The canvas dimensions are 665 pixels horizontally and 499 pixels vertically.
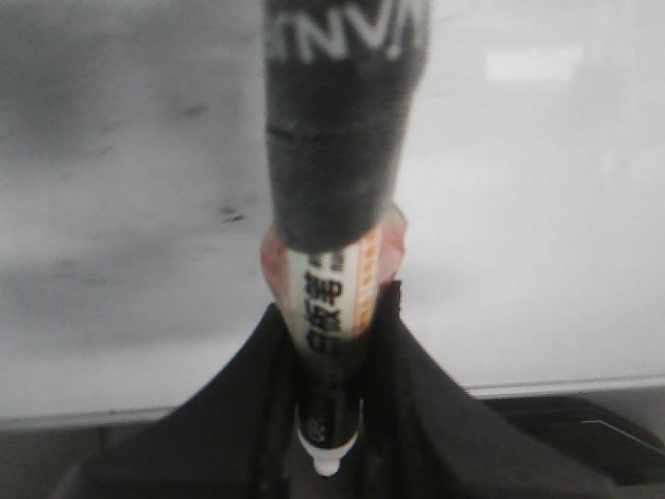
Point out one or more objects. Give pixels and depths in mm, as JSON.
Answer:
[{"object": "marker", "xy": [334, 291], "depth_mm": 86}, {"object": "whiteboard", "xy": [539, 207], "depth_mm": 202}]

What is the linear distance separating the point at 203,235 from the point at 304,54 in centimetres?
13.7

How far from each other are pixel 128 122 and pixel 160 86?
0.02 meters

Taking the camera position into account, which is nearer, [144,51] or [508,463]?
[508,463]

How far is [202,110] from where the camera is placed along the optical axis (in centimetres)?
16.3

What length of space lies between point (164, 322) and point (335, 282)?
0.15m

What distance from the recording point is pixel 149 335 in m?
0.22

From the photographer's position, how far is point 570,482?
0.06 m

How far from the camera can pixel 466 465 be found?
64 mm

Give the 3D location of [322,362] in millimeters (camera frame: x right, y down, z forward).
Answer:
(-2, 26, 98)

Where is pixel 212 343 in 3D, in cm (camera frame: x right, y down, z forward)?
(-5.4, 5.3, 23.0)

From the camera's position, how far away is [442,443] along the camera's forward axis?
6.8cm

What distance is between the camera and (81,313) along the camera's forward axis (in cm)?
20.9

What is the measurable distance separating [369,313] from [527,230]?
0.14 metres

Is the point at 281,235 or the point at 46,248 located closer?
the point at 281,235

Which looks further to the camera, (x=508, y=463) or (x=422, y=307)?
(x=422, y=307)

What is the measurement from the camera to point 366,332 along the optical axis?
9.7cm

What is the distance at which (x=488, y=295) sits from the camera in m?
0.23
